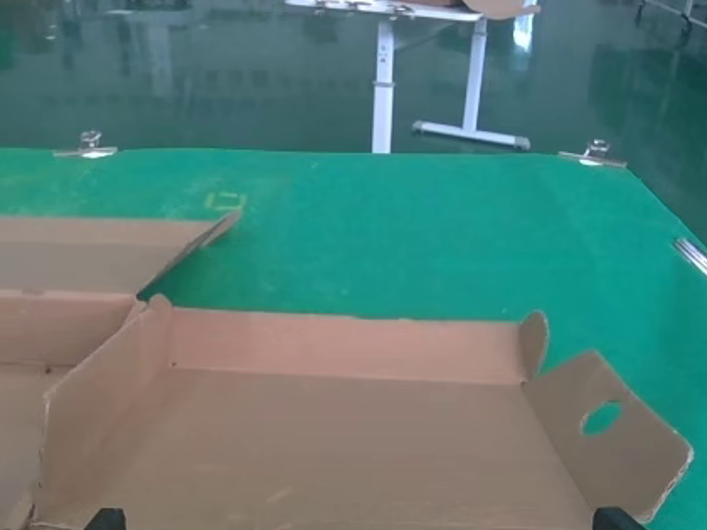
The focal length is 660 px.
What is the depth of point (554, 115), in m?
2.77
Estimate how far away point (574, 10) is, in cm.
453.1
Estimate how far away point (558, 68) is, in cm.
335.9
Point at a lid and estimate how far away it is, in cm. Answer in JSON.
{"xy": [76, 254], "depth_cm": 53.5}
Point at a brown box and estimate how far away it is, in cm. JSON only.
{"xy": [327, 478], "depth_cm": 32.4}
